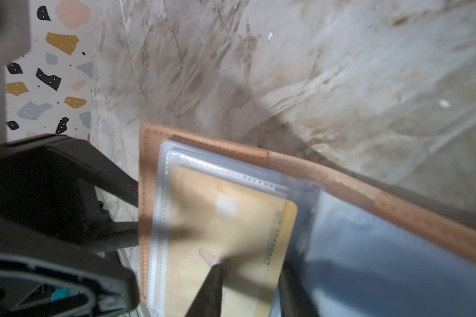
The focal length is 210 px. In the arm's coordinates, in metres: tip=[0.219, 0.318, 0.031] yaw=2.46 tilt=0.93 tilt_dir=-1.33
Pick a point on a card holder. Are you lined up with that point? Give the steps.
Card holder: pixel (209, 148)
Where the gripper would land, going straight down: (250, 275)
Offset right in the image ≈ -0.007 m
Offset up in the image ≈ 0.053 m
Image right, in the arm's axes = (cos(yaw), sin(yaw)) = (cos(2.46), sin(2.46)) = (-0.777, 0.630)
Image up, in the arm's axes = (-sin(yaw), cos(yaw)) = (-0.630, -0.777)
Move = offset right · image right + offset up · image up = -0.007 · (-0.777, 0.630) + 0.053 · (-0.630, -0.777) = (-0.028, -0.046) m
New position = tip + move = (0.219, 0.318) + (-0.028, -0.046) = (0.191, 0.272) m
Length of the move = √((-0.028)² + (-0.046)²) = 0.054 m
Lined up (within 0.02 m)? 0.054 ≥ 0.02, so no
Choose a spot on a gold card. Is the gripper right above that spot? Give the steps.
Gold card: pixel (241, 216)
Where the gripper would land, going straight down: (250, 275)
Offset right in the image ≈ 0.005 m (as if seen from straight overhead; perspective puts the point's pixel left of the landing spot)
Offset up in the image ≈ 0.027 m
Image right, in the arm's axes = (cos(yaw), sin(yaw)) = (cos(2.46), sin(2.46)) = (-0.777, 0.630)
Image up, in the arm's axes = (-sin(yaw), cos(yaw)) = (-0.630, -0.777)
Move = offset right · image right + offset up · image up = 0.005 · (-0.777, 0.630) + 0.027 · (-0.630, -0.777) = (-0.021, -0.018) m
New position = tip + move = (0.219, 0.318) + (-0.021, -0.018) = (0.198, 0.300) m
Length of the move = √((-0.021)² + (-0.018)²) = 0.028 m
Lined up (within 0.02 m)? 0.028 ≥ 0.02, so no
